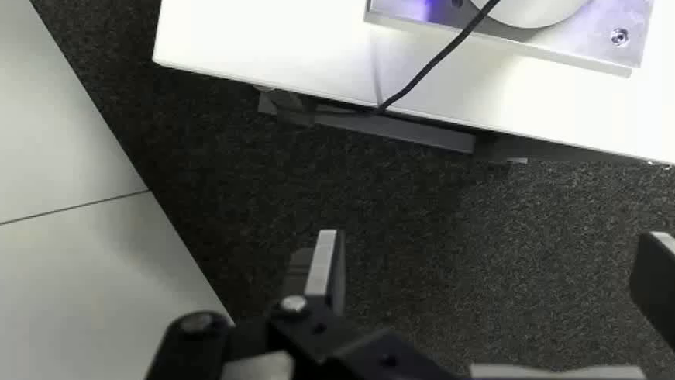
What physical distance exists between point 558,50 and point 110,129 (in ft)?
3.883

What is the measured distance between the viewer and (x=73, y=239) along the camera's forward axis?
84.4 centimetres

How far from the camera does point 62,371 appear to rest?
0.627 m

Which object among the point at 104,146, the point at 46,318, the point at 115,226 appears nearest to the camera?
the point at 46,318

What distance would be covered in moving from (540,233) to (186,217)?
94.8cm

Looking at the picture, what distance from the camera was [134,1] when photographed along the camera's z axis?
4.709 feet

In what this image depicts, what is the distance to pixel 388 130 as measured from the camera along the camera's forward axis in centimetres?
147.3

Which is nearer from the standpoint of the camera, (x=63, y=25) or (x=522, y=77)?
(x=522, y=77)

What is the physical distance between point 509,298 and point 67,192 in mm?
1123

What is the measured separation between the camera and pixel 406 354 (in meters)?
0.095

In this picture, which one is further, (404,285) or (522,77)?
(404,285)

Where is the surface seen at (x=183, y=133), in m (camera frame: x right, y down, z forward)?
(-0.380, -0.140, 1.461)

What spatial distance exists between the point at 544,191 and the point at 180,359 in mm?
1561

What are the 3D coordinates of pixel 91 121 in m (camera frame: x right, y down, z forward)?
(-0.530, -0.149, 1.292)

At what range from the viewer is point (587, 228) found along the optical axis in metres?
1.550

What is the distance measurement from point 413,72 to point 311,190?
98.1 centimetres

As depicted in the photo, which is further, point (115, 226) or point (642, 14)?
point (115, 226)

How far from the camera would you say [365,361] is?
0.094m

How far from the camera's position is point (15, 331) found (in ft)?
1.954

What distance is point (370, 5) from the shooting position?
50.2 centimetres

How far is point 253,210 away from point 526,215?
739mm

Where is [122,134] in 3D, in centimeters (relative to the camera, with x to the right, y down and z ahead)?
(-52.1, -13.6, 145.0)

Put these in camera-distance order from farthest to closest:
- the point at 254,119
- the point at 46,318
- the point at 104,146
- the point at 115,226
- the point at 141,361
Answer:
the point at 254,119 → the point at 104,146 → the point at 115,226 → the point at 141,361 → the point at 46,318
